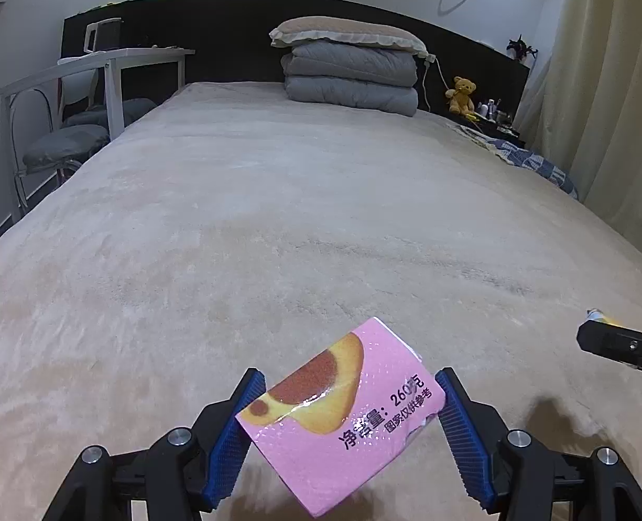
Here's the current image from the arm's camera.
Measure how much further back pixel (223, 185) is relative to pixel (159, 286).
[a] 0.343m
[b] 0.169m

b

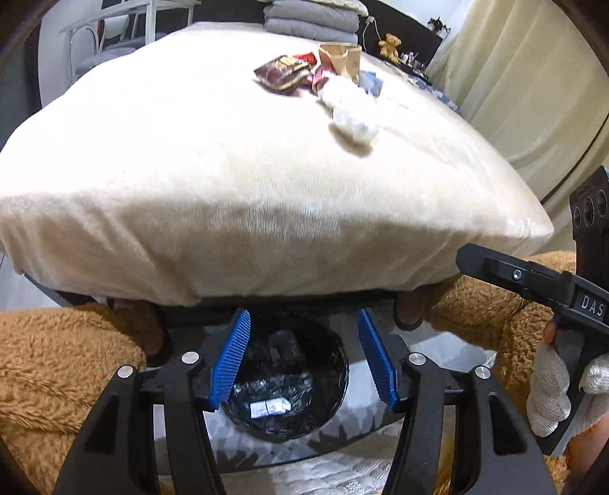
Measure how much further back pixel (448, 143) is relative to pixel (290, 102).
[a] 1.071m
[b] 0.502m
[c] 0.110m
[d] 0.235m

c

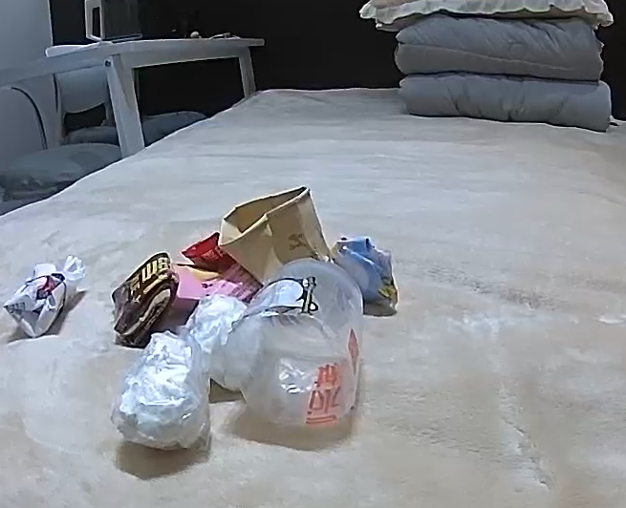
Measure how much further back pixel (149, 228) is relative to pixel (615, 411).
[a] 0.125m
[b] 0.274m

b

